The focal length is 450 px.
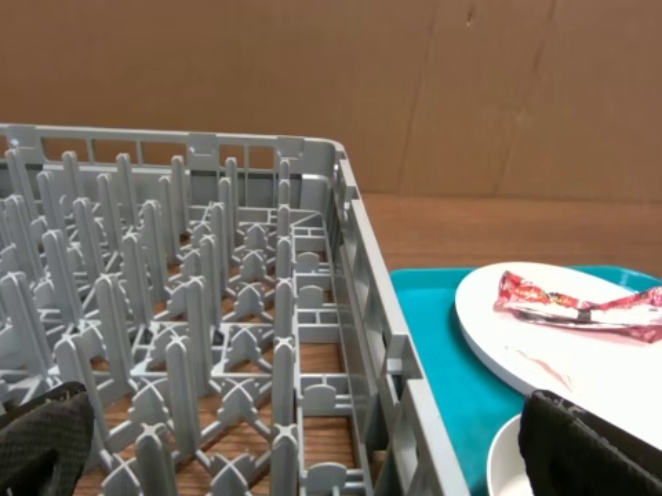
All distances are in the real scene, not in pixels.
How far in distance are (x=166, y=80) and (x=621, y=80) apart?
1.876ft

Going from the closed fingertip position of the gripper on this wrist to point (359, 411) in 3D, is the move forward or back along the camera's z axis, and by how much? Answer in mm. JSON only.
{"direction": "forward", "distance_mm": 174}

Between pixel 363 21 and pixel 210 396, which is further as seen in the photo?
pixel 363 21

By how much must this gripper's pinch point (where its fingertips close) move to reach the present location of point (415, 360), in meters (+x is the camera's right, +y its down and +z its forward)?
(0.045, 0.018, 0.113)

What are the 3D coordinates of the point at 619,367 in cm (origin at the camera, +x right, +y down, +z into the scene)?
(22.4, 9.3, 35.6)

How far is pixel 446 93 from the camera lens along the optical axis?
57.1 cm

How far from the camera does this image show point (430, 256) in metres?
0.494

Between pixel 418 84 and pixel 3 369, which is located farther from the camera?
pixel 418 84

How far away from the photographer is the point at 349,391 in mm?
296

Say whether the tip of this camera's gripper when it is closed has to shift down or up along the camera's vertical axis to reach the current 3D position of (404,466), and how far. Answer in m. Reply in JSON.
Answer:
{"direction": "down", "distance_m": 0.060}

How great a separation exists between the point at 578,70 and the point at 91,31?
0.588 metres

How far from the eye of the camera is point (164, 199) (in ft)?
1.337

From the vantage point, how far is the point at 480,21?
1.738 feet

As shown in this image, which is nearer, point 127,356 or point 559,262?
point 127,356

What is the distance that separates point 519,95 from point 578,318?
32.7cm

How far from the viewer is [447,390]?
1.068 feet

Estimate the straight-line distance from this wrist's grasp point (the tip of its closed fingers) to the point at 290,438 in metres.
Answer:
0.088

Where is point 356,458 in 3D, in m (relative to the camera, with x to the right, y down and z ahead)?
(0.015, 0.126, 0.268)

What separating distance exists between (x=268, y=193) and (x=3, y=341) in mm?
293

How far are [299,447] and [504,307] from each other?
23.0 centimetres

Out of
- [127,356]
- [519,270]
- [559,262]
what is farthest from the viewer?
[559,262]

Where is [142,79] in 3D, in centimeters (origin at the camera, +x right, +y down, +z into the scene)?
(-22.6, -20.3, 52.5)

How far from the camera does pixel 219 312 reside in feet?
1.105

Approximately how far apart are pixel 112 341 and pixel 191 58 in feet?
1.231

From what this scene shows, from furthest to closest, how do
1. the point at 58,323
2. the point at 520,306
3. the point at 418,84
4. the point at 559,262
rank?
1. the point at 418,84
2. the point at 559,262
3. the point at 520,306
4. the point at 58,323

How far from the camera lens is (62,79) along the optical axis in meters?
0.516

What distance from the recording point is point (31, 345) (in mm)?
265
